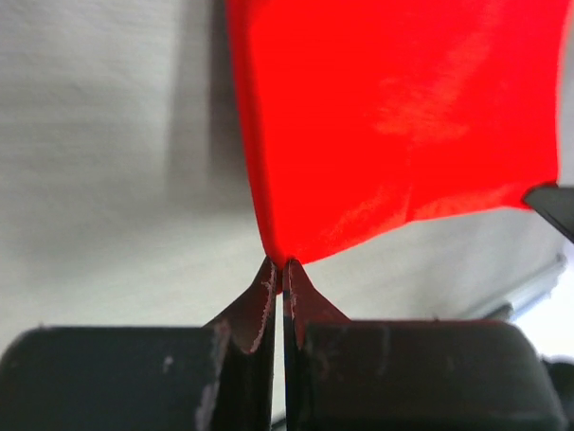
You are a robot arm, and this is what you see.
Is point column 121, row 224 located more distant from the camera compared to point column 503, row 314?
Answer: no
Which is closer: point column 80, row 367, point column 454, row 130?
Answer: point column 80, row 367
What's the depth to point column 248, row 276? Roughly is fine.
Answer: around 20 cm
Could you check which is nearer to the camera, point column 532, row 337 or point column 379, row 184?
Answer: point column 379, row 184
